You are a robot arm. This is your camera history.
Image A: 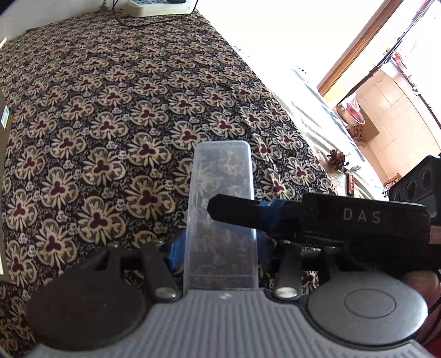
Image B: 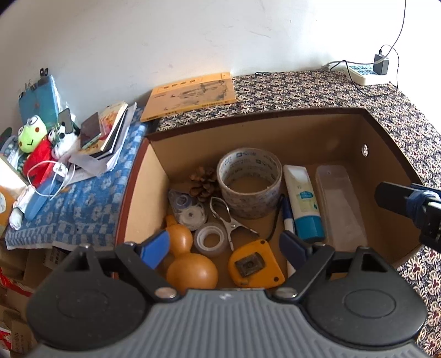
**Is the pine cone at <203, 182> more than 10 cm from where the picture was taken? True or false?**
True.

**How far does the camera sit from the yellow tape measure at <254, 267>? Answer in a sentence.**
The camera is 22.0 cm from the yellow tape measure at <254, 267>.

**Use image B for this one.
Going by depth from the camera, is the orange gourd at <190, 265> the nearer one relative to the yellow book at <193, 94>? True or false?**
True.

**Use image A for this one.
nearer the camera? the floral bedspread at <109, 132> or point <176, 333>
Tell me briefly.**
Going with point <176, 333>.

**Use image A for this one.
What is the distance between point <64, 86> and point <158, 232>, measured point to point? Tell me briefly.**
About 23.7 cm.

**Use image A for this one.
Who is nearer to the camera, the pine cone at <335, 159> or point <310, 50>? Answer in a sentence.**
The nearer one is the pine cone at <335, 159>.

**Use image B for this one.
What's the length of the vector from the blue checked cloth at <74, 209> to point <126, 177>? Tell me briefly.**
roughly 15.1 cm

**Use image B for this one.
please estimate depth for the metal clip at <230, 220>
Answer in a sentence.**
The metal clip at <230, 220> sits about 27.6 cm away.

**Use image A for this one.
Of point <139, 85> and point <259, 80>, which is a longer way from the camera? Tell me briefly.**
point <259, 80>

